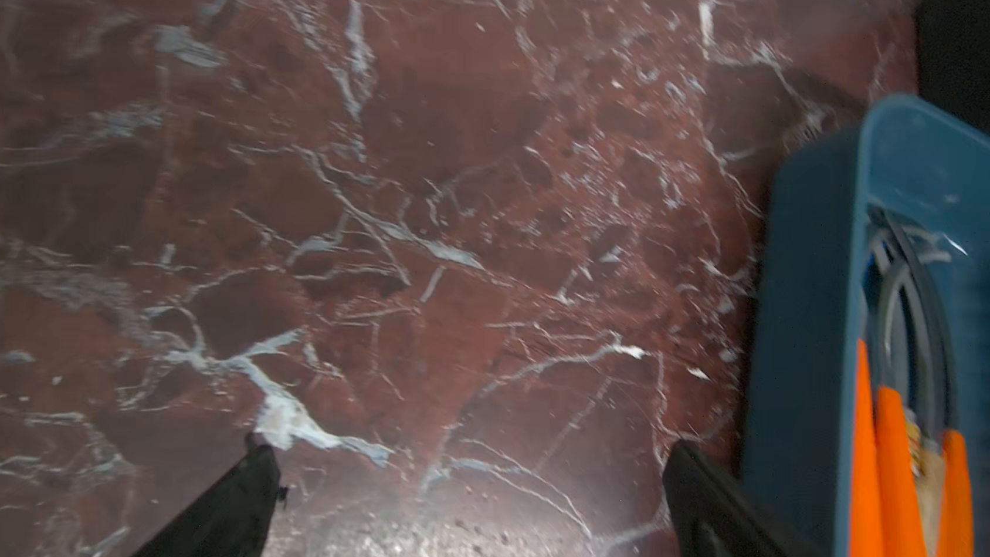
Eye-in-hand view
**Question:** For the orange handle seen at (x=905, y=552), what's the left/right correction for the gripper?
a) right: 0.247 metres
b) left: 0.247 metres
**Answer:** a)

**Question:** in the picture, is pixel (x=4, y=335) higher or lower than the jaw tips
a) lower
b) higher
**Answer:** b)

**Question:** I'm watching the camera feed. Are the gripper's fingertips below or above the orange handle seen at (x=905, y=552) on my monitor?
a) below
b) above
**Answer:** b)

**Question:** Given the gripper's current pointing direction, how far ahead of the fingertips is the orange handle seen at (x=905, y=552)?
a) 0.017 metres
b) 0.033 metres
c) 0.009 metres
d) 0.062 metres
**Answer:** d)

